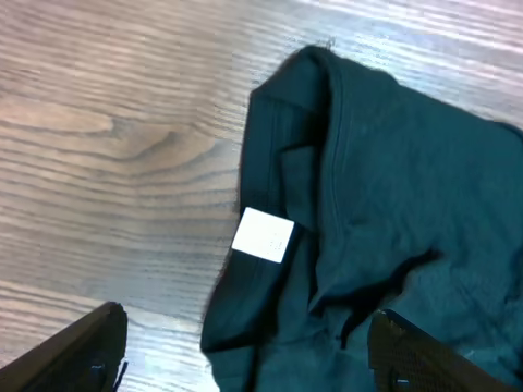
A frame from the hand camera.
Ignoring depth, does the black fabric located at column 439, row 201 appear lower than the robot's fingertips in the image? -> no
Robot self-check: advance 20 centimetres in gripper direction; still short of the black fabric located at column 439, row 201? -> no
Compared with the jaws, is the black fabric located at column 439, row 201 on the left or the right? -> right
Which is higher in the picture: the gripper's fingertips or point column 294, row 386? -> the gripper's fingertips
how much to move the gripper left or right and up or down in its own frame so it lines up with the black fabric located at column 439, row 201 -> 11.4 centimetres right; 2.3 centimetres down
